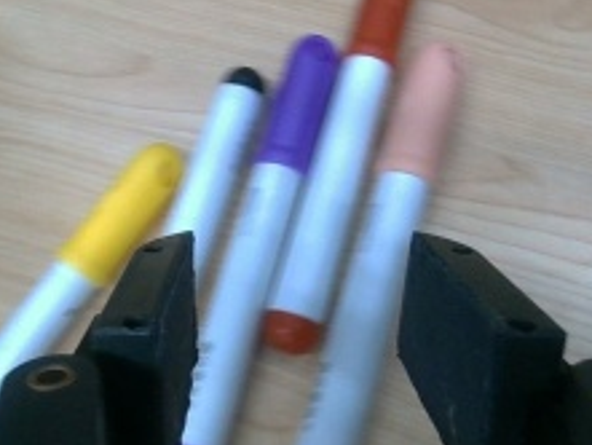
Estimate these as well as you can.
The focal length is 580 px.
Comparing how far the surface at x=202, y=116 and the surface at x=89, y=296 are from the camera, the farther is the surface at x=202, y=116.
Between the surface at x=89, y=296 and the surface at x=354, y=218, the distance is 3.1 inches.
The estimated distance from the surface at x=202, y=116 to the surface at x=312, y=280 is 2.8 inches.
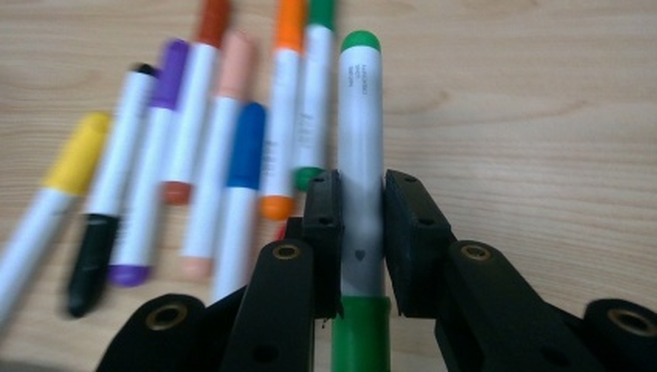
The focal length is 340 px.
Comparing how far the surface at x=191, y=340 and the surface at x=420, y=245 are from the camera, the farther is the surface at x=420, y=245.
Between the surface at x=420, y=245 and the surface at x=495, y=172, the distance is 4.0 inches.
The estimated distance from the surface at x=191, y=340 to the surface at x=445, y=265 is 2.0 inches.
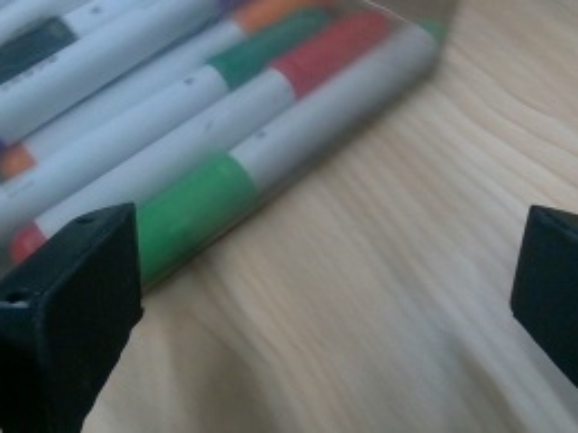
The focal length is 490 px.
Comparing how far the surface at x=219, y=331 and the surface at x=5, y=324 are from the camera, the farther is the surface at x=219, y=331.
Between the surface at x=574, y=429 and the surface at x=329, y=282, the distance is 2.5 inches.
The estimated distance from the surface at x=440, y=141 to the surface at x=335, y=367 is 3.1 inches.
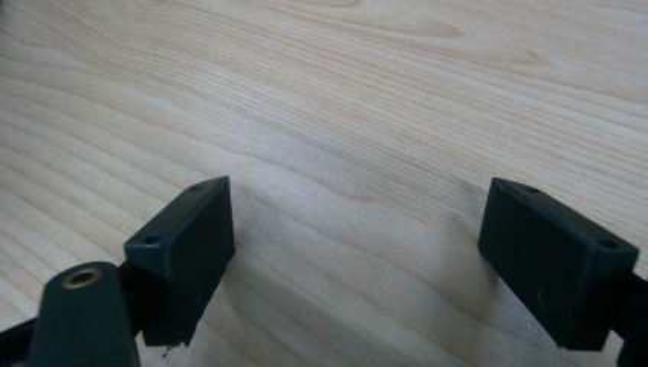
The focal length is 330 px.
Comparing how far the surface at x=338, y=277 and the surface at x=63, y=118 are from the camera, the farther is the surface at x=63, y=118.
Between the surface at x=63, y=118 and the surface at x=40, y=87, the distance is 0.9 inches.
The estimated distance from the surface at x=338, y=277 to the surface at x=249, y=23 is 4.8 inches.
